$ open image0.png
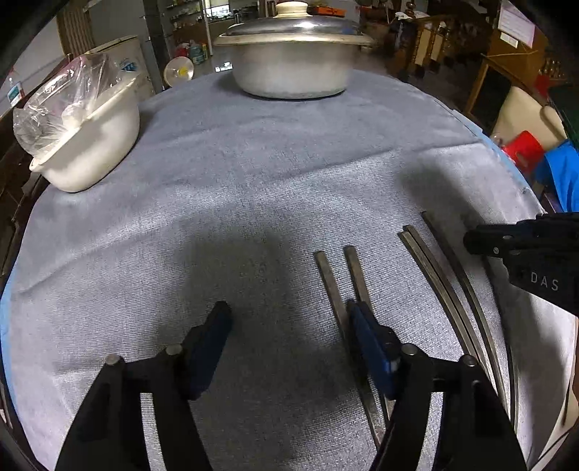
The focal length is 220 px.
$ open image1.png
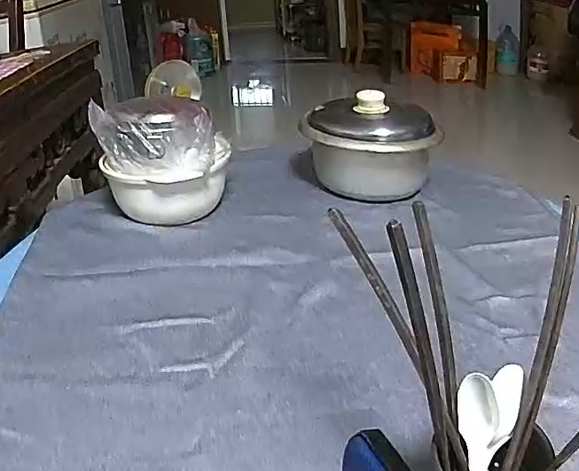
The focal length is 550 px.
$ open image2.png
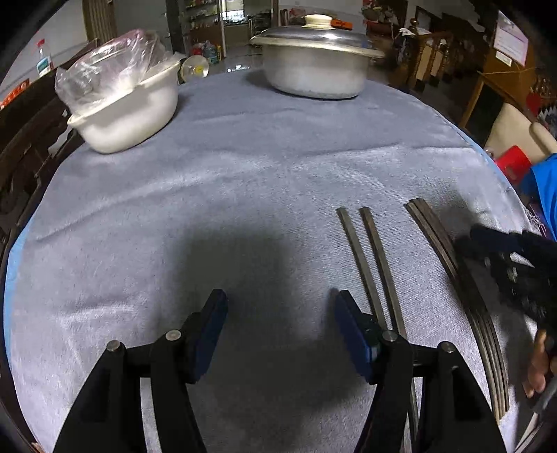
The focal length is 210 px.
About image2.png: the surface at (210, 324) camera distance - 88 mm.
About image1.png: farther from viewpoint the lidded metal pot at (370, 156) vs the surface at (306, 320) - The lidded metal pot at (370, 156).
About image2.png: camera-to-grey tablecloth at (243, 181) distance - 182 mm.
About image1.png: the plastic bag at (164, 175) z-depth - 660 mm.
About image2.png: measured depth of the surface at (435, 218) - 161 mm.
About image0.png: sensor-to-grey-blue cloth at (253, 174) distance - 190 mm.
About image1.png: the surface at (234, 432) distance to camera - 409 mm.
